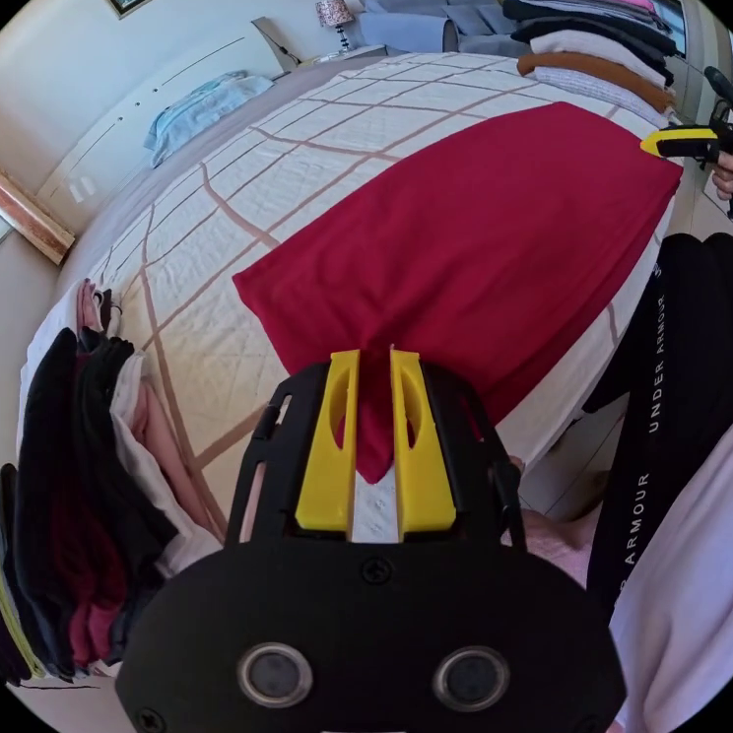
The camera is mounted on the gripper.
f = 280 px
Question: Need depth of the surface at (345, 151) from the camera. (in centimeters)
Answer: approx. 34.3 centimeters

Question: How far back from the lens is the surface at (607, 345)? (in centimeters)
Answer: approx. 20.7 centimeters

Question: Give me the direct distance from the surface at (345, 151) to the surface at (234, 452). (in centimeters)
Answer: approx. 42.7 centimeters

Question: the depth at the surface at (294, 196)? (in centimeters)
Answer: approx. 32.2 centimeters

Question: What distance separates the surface at (251, 381) from the camera? (in centimeters)
Answer: approx. 21.9 centimeters

Question: what depth is the surface at (234, 452) at
(in centimeters)
Answer: approx. 20.0 centimeters

Question: i need the depth for the surface at (197, 253)
(in centimeters)
Answer: approx. 34.4 centimeters

